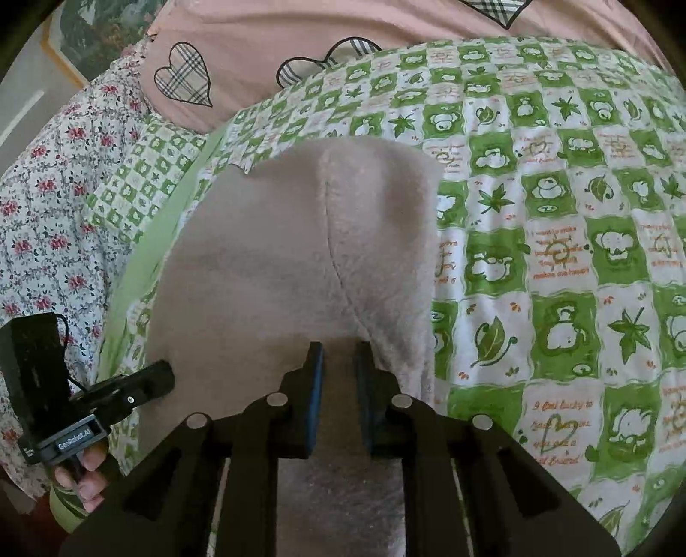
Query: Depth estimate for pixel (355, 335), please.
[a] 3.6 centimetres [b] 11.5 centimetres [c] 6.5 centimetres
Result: b
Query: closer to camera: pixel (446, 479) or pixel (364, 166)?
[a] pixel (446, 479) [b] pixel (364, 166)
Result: a
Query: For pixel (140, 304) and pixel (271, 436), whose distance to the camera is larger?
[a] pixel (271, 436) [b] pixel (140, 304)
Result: b
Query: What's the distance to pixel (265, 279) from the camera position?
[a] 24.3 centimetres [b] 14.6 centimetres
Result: b
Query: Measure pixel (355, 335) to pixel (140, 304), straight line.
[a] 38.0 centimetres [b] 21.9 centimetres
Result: a
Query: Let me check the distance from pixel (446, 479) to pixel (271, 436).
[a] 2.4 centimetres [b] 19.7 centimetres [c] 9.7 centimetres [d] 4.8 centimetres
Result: d
